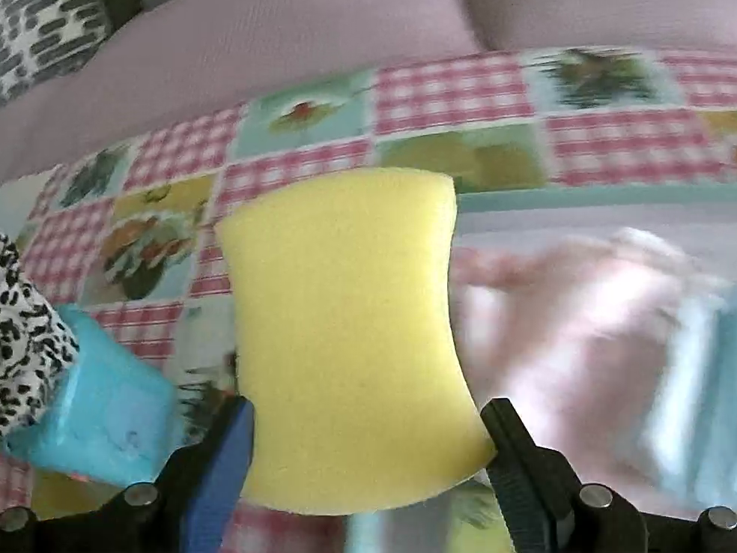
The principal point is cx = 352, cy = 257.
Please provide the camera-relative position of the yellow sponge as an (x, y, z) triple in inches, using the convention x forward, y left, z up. 4.6, 0.2, -0.5
